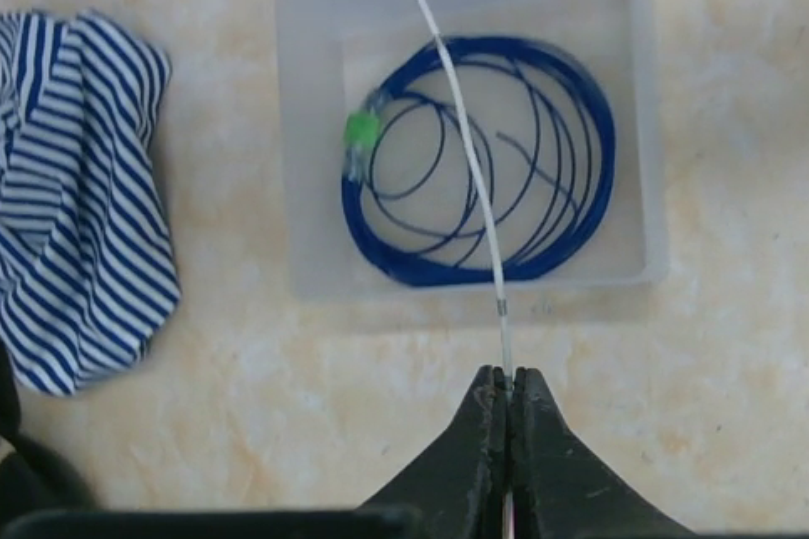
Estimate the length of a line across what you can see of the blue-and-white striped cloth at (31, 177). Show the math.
Real size ≈ 22.7 cm
Opposite edges: (25, 12), (40, 388)
Size in pixels = sqrt((40 - 25)^2 + (388 - 12)^2) = 376 px
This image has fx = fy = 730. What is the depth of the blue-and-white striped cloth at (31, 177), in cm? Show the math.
Depth = focal length * real size / size in pixels = 730 * 22.7 / 376 = 44.1 cm
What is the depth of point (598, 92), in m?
0.343
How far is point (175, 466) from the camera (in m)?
0.440
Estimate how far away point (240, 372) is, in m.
0.423
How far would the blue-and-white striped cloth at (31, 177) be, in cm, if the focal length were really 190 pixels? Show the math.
Depth = focal length * real size / size in pixels = 190 * 22.7 / 376 = 11.5 cm
